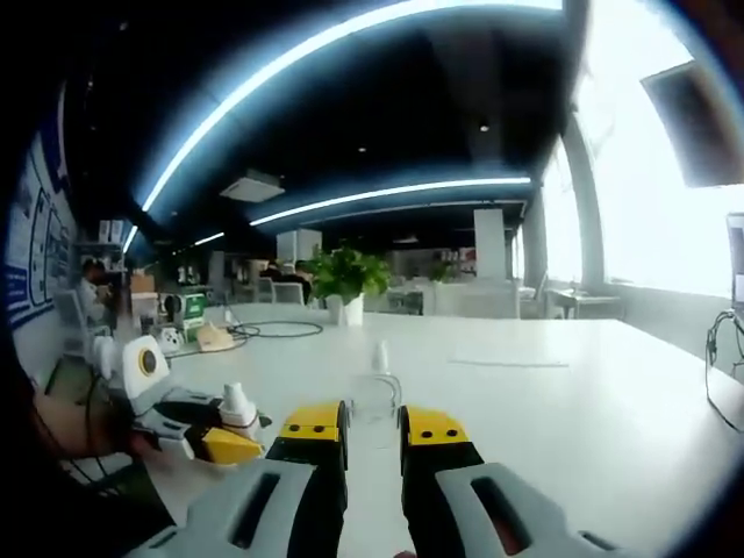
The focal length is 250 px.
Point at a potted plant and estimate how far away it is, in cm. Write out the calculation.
Pixel: (347, 273)
Edge pixels: (314, 290), (388, 281)
Span in pixels = sqrt((388 - 314)^2 + (290 - 281)^2) = 75 px
Real span: about 29.8 cm
Distance = focal length * real span / span in pixels = 250 * 29.8 / 75 = 99.3 cm
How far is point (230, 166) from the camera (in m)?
2.815
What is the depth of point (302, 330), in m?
0.897
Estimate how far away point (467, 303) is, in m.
1.247
